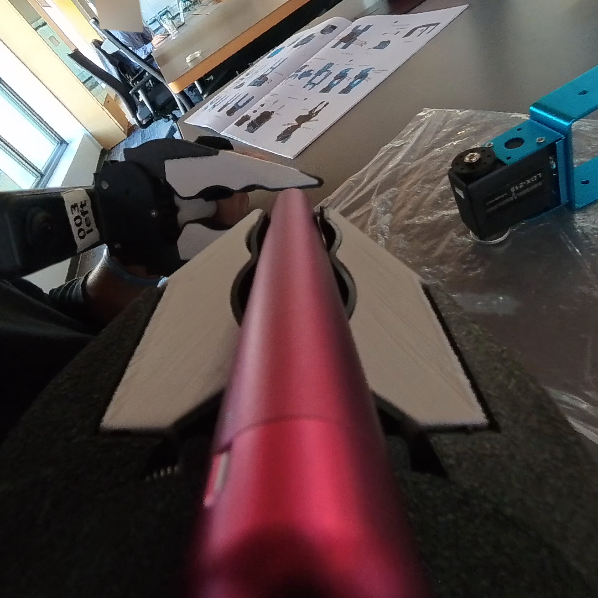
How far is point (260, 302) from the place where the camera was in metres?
0.080

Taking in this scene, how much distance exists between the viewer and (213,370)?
0.246 ft

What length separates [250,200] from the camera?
356mm

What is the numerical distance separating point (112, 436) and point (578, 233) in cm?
21.1

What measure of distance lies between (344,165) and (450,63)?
15.5 cm

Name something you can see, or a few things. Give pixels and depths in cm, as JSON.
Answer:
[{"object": "red screwdriver", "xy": [301, 356], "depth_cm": 6.4}, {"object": "plastic sheet", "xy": [571, 275], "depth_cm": 16.9}]

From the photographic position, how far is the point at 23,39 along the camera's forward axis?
345.3 centimetres

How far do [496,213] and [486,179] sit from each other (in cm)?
2.4

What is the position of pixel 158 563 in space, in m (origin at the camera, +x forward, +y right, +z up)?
(0.049, -0.017, -0.031)

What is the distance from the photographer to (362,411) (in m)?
0.058

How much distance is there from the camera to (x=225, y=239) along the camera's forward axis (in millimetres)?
110

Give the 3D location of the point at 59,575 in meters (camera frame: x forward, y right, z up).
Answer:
(0.048, -0.028, -0.032)

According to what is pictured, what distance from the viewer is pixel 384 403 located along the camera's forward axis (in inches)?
2.74

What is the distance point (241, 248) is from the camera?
0.351 feet

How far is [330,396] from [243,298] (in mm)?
48
